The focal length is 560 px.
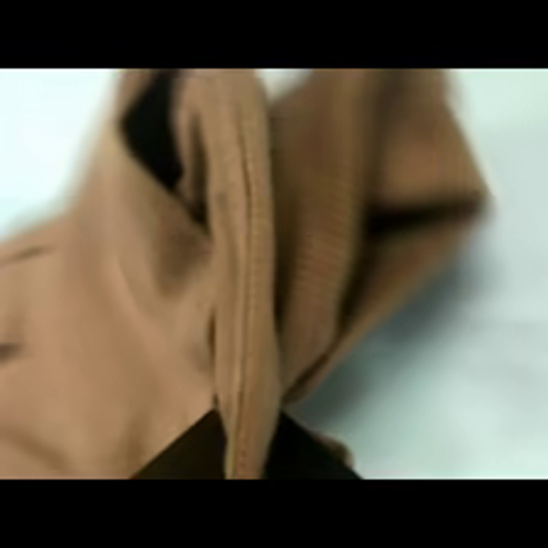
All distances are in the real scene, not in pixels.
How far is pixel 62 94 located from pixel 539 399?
260 mm

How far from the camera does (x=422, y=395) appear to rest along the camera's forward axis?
0.596 ft

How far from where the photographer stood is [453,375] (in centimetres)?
17.4

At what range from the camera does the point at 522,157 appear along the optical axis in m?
0.153

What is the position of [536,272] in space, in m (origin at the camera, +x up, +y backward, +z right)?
(0.009, -0.154, 0.082)

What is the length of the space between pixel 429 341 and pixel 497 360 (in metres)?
0.021

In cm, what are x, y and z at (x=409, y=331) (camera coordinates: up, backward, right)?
(-0.9, -18.1, 5.5)

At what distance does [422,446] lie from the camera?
18.4 cm

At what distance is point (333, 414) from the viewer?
0.661 feet

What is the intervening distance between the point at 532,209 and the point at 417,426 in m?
0.076

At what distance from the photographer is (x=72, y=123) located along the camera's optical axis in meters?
0.288

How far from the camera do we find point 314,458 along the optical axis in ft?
0.462

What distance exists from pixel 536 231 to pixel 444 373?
50 mm

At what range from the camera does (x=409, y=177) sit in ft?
0.562

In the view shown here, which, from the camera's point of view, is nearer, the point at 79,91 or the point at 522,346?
the point at 522,346

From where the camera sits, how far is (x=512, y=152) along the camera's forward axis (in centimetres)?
15.5

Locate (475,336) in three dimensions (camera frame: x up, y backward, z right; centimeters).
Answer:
(-1.0, -16.8, 7.1)

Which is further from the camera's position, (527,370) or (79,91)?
(79,91)
